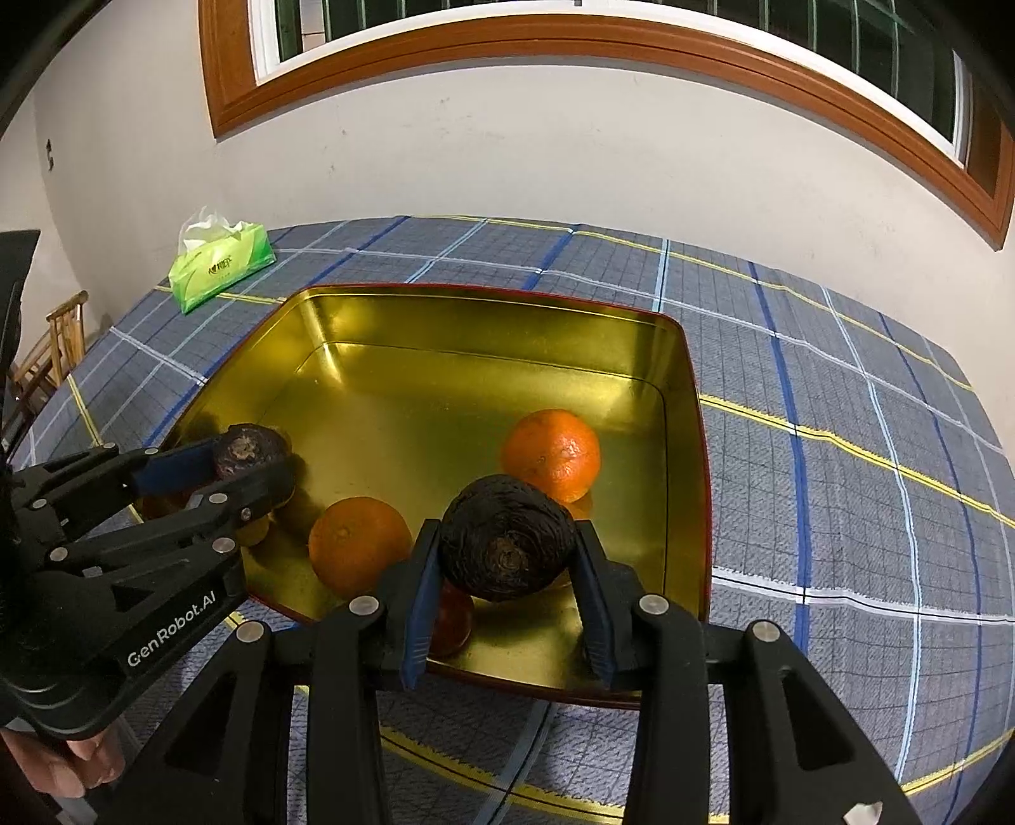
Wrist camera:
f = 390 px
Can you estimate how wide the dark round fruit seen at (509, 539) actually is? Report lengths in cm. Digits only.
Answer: 3.5
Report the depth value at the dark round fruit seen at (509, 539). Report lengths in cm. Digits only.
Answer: 10.1
